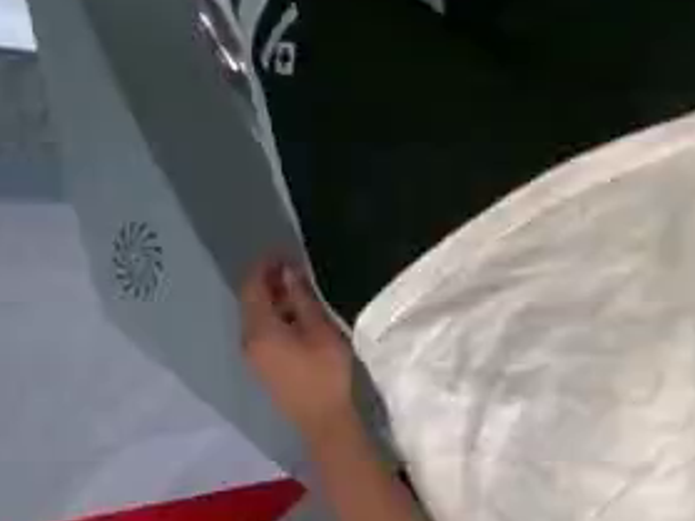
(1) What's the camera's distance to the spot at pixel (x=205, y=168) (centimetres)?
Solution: around 131.0 centimetres
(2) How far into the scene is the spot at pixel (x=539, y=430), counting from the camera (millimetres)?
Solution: around 728 millimetres
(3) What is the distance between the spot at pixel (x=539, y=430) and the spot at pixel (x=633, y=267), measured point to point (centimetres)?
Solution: around 12.5 centimetres
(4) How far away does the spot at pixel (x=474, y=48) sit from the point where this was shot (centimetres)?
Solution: around 85.1 centimetres
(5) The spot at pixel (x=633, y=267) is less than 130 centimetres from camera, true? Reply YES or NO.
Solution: YES
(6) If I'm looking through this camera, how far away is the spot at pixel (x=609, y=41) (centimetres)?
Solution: around 79.3 centimetres
